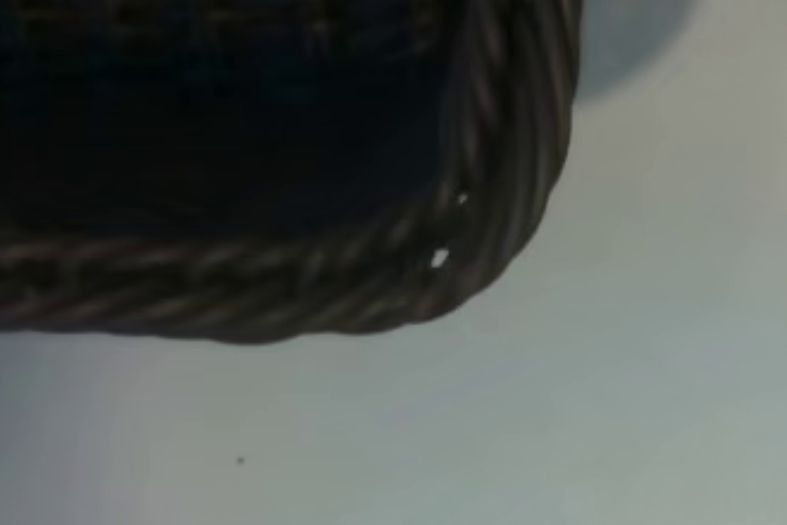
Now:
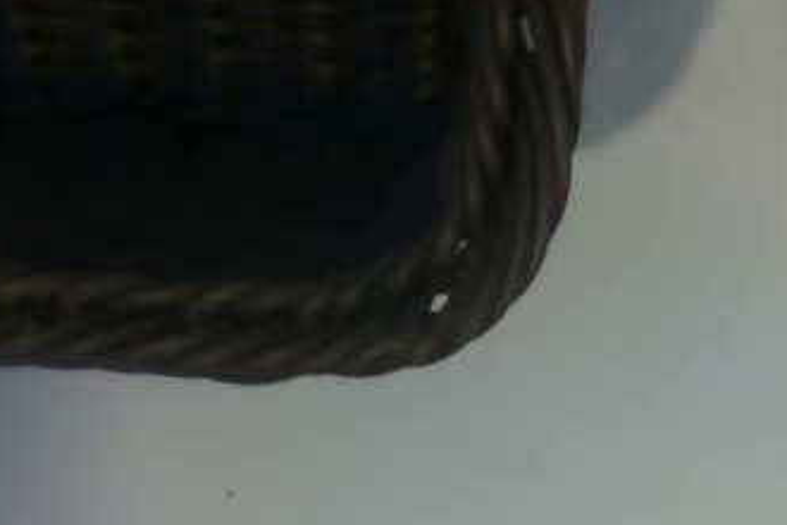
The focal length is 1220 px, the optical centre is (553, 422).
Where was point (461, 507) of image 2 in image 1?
[467, 467]
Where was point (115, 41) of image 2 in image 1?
[112, 3]
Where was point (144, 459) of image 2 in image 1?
[151, 424]
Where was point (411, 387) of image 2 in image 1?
[415, 348]
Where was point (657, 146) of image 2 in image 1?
[658, 100]
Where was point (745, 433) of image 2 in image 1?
[750, 388]
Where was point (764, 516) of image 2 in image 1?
[770, 471]
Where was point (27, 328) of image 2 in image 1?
[28, 290]
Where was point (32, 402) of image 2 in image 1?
[38, 369]
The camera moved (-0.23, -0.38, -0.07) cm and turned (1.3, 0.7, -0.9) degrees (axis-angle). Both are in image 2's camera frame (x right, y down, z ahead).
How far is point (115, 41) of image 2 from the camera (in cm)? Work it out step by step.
In image 1: (112, 3)
Lens distortion: small
Without the rotation = (112, 3) rotated by (-1.3, -0.7, 0.9) degrees = (105, 25)
Parallax in y = 25 − 41 = -16 px
Pixels from centre = 25 − 422 = -397 px
Depth = (focal length × move down − pixels from centre × move ahead) ÷ parallax = (1220 × (-0.38) − (-397) × (-0.07)) ÷ (-16) = (-463.6 − 27.79) ÷ (-16) = -491.39 ÷ (-16) = 30.7 cm
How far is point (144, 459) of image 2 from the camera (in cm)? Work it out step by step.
In image 1: (151, 424)
Lens distortion: small
Without the rotation = (151, 424) rotated by (-1.3, -0.7, 0.9) degrees = (134, 445)
Parallax in y = 445 − 459 = -14 px
Pixels from centre = 445 − 422 = 23 px
Depth = (focal length × move down − pixels from centre × move ahead) ÷ parallax = (1220 × (-0.38) − 23 × (-0.07)) ÷ (-14) = (-463.6 − (-1.61)) ÷ (-14) = -461.99 ÷ (-14) = 33.0 cm
